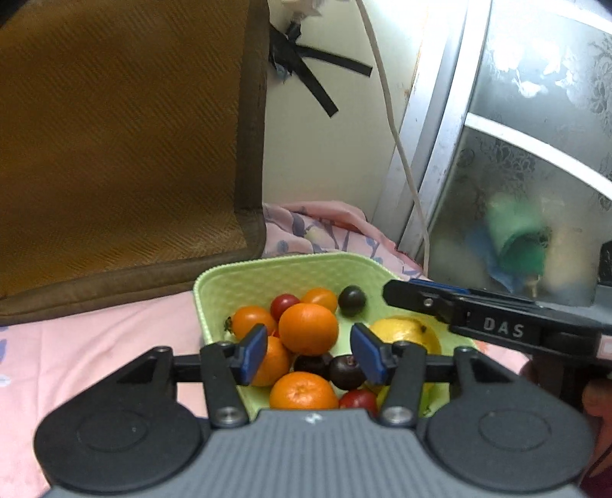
What is the distance between the green tray at column 214, row 283 and the round orange at column 308, row 329, measured point to point, in inches?
Answer: 3.4 inches
Let me know the depth of the spot at pixel column 406, row 346. [inches]
Answer: 4.0 inches
Estimate the camera's range to the round orange at column 308, row 329. [inches]
Answer: 6.4 inches
